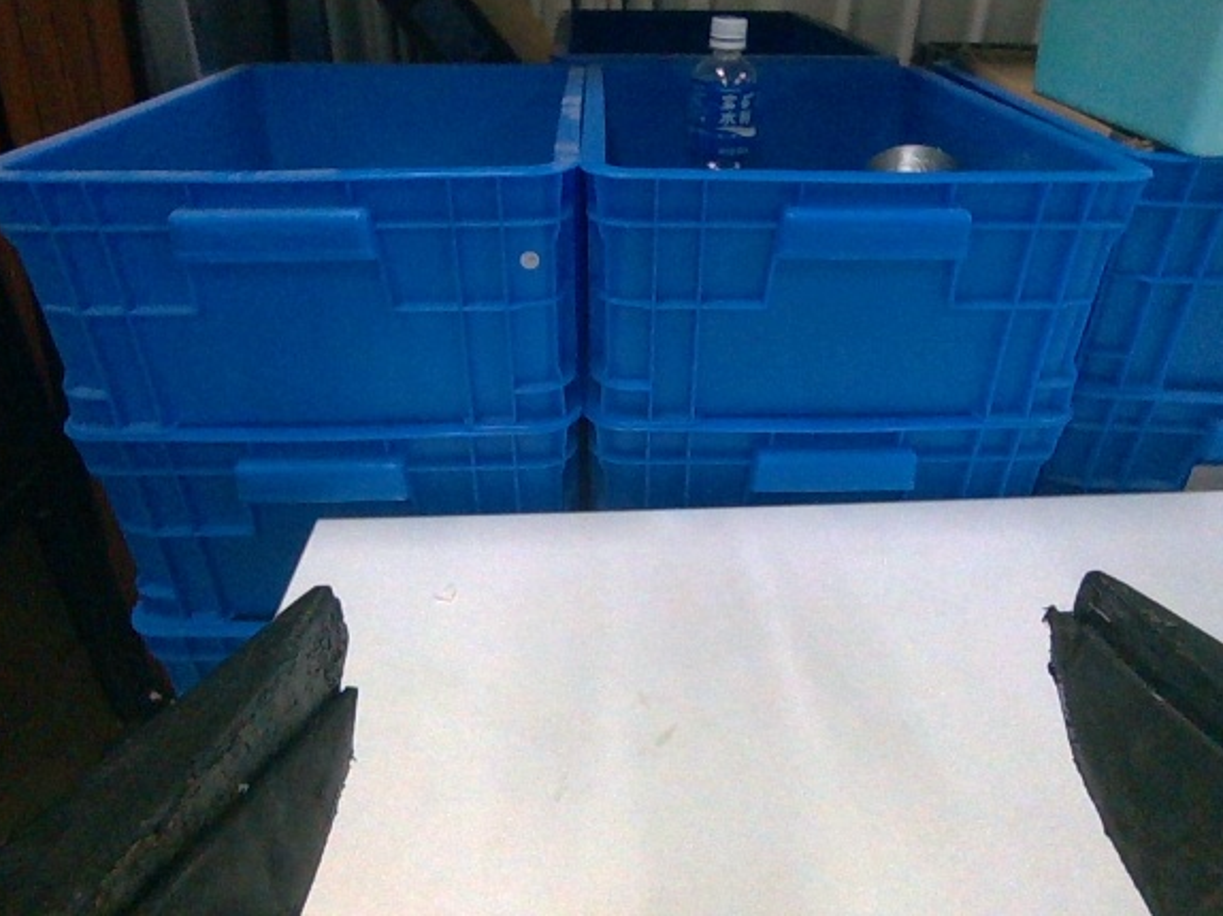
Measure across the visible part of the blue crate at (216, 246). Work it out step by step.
Physical span ≈ 29.2 cm
Opposite edges: (21, 249), (575, 242)
Span in the image = √((575 − 21)² + (249 − 242)²) = 554 px
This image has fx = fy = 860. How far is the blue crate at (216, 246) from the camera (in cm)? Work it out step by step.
Distance = focal length × physical span / span in the image = 860 × 29.2 / 554 = 45.3 cm
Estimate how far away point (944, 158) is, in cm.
66.6
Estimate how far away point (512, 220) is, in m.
0.46
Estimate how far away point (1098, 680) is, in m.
0.09
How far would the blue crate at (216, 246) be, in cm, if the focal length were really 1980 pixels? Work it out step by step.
Distance = focal length × physical span / span in the image = 1980 × 29.2 / 554 = 104.4 cm
